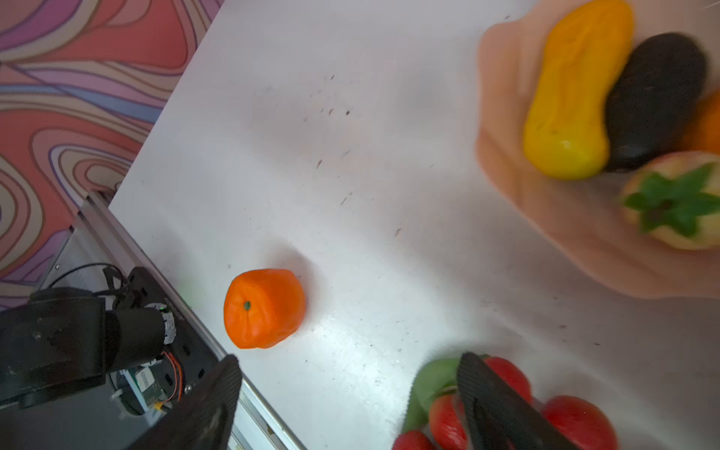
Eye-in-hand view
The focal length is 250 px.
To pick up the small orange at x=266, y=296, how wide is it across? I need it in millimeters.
It measures about 73 mm.
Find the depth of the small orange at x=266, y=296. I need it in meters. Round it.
Roughly 0.22 m from the viewpoint.
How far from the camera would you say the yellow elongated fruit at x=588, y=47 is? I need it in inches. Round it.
About 7 in from the camera.
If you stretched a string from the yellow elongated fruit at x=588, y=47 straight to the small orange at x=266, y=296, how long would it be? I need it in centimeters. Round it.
Looks like 29 cm.
